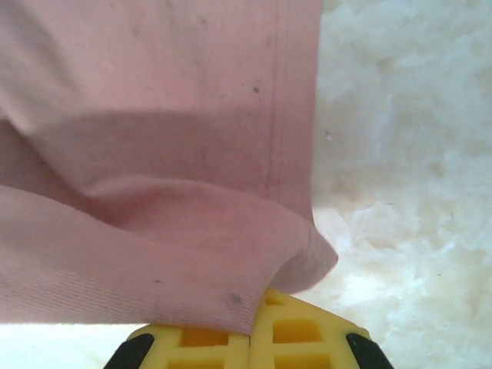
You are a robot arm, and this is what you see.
> Which side would I find the pink fabric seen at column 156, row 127 on relative to my fingers, left or right? Answer in a sentence.
Relative to my fingers, the pink fabric is on my left.
> Robot, how far forward along the approach axis is the pink fabric from your fingertips? Answer in a sentence.
Projected onto the approach axis, the distance from the fingertips to the pink fabric comes to 10.2 centimetres.
